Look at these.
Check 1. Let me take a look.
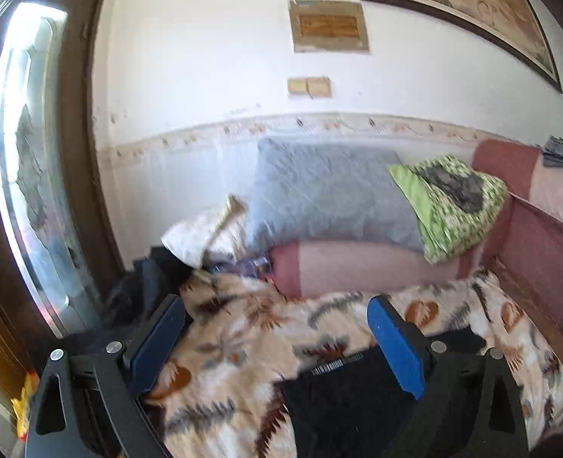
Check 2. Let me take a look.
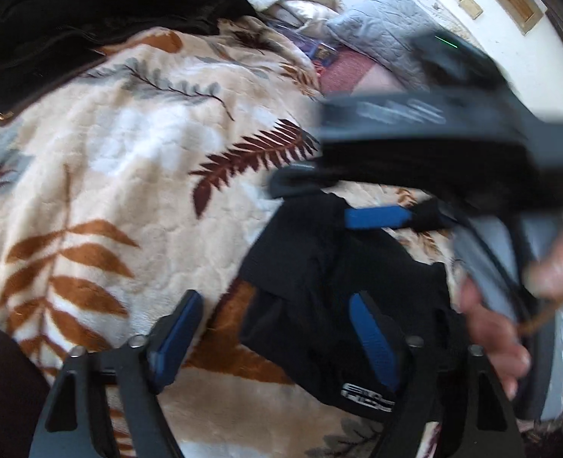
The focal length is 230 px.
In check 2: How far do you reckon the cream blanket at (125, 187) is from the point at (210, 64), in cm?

23.8

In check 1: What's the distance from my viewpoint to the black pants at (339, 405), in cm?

35.6

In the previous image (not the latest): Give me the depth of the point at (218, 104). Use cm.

85.3

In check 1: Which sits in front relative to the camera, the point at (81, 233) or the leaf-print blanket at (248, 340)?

leaf-print blanket at (248, 340)

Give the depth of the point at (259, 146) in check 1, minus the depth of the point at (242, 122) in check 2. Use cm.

63.3

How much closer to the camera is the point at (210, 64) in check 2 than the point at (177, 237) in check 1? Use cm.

51.8

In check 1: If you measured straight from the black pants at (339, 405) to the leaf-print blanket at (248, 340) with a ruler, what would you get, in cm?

28.8

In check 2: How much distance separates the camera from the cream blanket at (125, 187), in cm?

11.4

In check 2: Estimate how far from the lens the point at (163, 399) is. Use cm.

8.0

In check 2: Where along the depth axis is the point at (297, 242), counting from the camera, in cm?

14.5

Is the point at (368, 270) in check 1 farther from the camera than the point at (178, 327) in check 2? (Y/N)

Y

